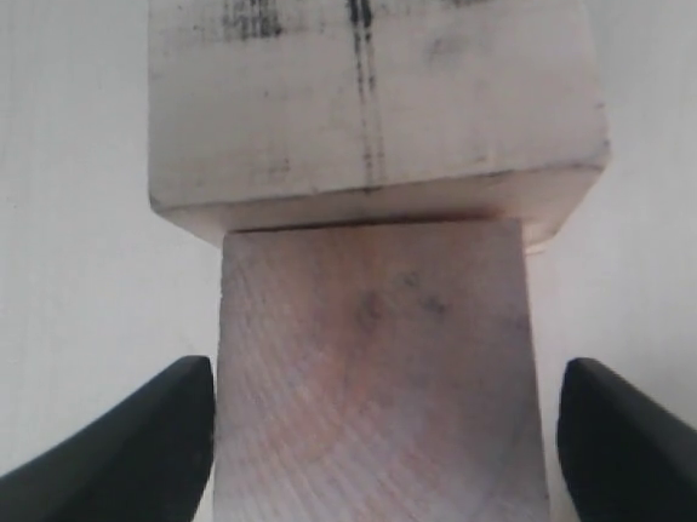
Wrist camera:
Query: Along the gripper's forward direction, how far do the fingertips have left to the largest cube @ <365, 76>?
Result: 0.2 in
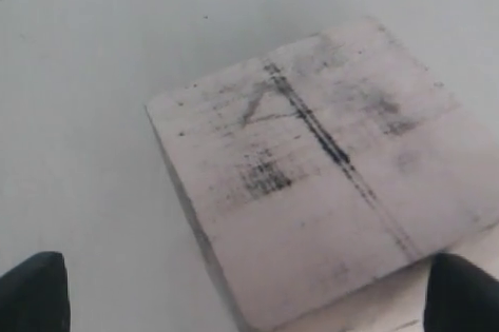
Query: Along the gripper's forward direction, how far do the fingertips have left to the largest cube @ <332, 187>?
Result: 0.4 in
